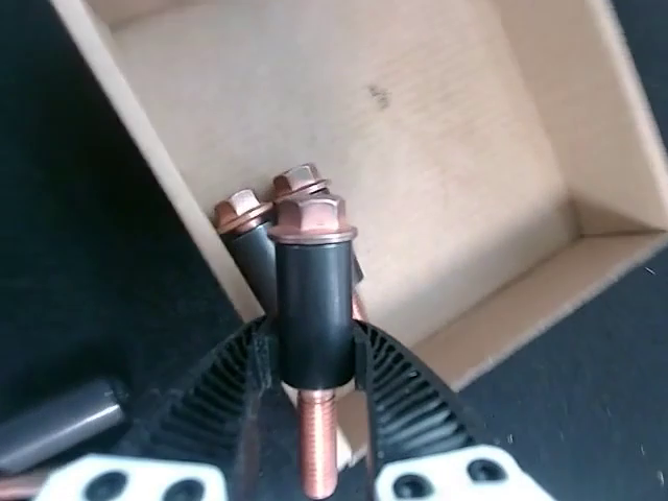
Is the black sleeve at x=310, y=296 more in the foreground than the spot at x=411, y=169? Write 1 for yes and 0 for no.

1

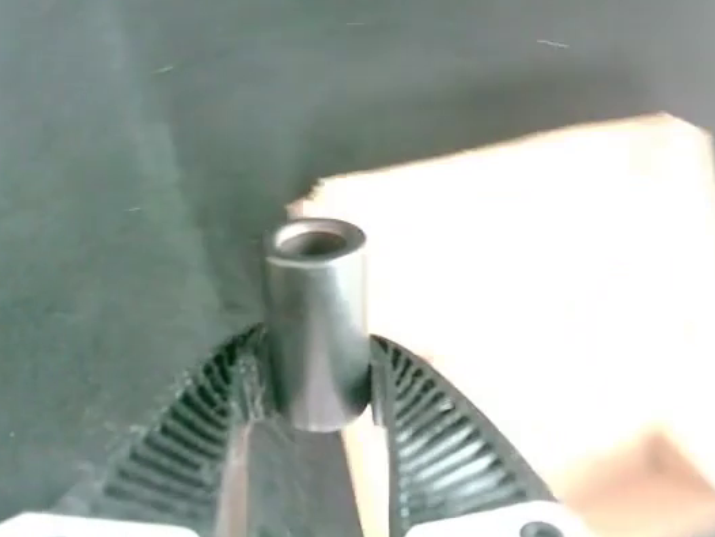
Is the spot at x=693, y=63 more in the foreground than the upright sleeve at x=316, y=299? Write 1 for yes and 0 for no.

0

